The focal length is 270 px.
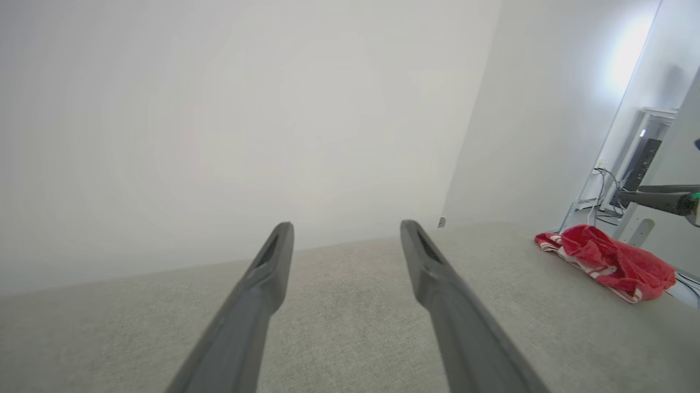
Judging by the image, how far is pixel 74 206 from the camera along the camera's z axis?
13.58 inches

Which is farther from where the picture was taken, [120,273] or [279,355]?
[120,273]

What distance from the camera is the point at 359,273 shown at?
1.045ft

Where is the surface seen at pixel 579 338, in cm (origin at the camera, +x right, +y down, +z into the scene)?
(22.2, 14.9, 24.8)

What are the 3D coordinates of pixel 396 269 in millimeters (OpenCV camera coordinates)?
(56, 104, 328)

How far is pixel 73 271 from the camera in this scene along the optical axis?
0.367 meters

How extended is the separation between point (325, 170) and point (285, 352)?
343 mm

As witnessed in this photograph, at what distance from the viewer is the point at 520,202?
1008mm

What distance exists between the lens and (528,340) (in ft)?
0.799

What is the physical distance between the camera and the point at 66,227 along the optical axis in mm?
347

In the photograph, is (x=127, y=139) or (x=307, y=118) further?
(x=307, y=118)

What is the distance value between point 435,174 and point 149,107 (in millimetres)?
586

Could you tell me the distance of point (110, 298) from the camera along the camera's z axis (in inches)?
10.39

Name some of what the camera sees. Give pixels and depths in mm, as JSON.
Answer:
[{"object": "garment", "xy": [607, 262], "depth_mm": 365}, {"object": "white wall", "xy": [245, 125], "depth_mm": 419}]

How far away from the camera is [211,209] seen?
438 mm

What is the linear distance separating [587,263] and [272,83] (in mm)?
525

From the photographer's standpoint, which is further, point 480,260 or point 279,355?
point 480,260

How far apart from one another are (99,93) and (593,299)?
64.2 centimetres
